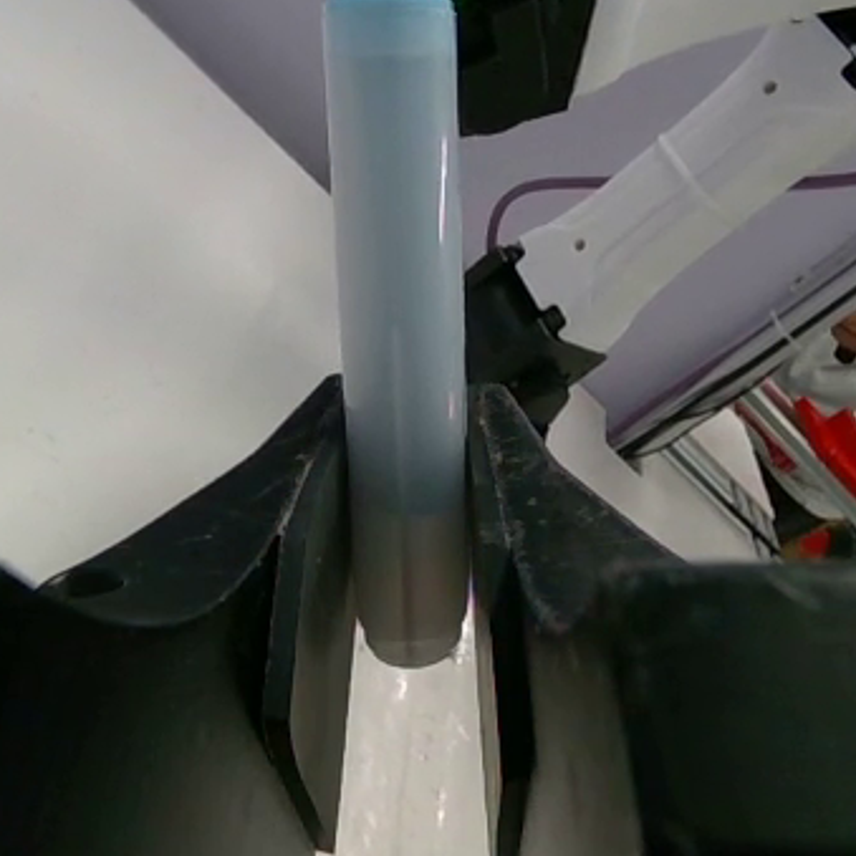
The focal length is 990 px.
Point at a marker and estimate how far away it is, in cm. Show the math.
Location: (387, 16)
Edge pixels: (336, 220), (458, 216)
Size in the image = sqrt((458 - 336)^2 + (220 - 216)^2) = 122 px
Physical size: about 1.4 cm
Distance = focal length * physical size / size in the image = 990 * 1.4 / 122 = 11.4 cm
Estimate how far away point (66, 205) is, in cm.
51.8
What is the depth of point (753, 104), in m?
0.47
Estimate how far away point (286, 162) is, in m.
0.77
